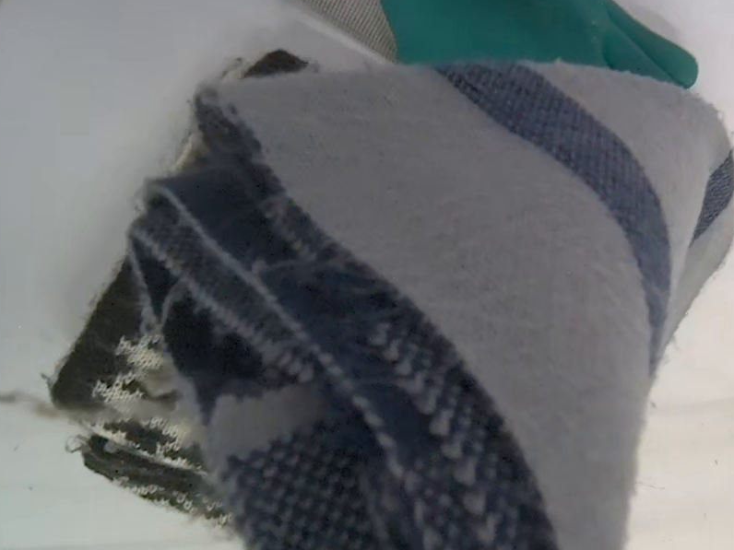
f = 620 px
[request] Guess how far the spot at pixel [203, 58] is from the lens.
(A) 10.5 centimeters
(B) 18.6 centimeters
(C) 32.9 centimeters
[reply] C
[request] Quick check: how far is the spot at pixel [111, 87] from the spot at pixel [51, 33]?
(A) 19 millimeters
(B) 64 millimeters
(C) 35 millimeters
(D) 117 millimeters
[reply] C
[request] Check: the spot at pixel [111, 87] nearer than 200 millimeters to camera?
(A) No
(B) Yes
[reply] A
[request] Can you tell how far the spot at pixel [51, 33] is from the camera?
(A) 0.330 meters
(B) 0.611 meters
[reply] A
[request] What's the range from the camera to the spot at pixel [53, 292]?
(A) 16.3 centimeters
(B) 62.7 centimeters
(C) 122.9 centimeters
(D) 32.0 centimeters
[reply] D
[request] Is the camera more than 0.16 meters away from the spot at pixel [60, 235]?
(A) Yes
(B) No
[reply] A
